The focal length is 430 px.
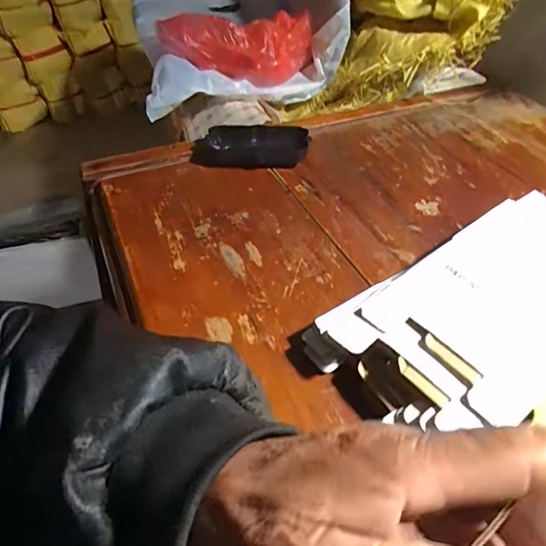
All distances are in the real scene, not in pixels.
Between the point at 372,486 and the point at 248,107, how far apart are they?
577 millimetres

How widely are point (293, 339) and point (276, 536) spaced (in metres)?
0.202

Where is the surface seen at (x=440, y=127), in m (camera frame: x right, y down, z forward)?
(0.217, -0.188, 0.555)

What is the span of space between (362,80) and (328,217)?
0.945 feet

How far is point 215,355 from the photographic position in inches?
8.06

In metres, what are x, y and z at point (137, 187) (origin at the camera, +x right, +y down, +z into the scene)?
(-0.140, -0.089, 0.448)

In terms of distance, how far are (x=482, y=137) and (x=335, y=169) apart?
206 millimetres

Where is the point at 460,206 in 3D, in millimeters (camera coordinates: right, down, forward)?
(193, -69, 444)

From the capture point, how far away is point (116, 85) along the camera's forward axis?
4.152 feet

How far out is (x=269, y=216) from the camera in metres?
0.416

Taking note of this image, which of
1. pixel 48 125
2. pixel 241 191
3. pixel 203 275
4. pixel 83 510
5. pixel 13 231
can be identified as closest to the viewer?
pixel 83 510

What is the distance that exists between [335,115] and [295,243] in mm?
252

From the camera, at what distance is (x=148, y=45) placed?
62.1cm

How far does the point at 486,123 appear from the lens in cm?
56.4

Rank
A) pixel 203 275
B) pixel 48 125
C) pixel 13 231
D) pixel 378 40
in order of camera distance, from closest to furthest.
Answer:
pixel 203 275, pixel 378 40, pixel 13 231, pixel 48 125

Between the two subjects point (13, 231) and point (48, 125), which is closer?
point (13, 231)

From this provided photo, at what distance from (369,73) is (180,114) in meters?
0.280

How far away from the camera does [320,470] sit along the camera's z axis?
129mm

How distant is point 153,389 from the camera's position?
0.574ft

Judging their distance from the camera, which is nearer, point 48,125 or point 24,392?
point 24,392

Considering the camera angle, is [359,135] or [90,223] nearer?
[359,135]

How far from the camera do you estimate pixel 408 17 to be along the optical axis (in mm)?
587

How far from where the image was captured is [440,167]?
0.492 metres
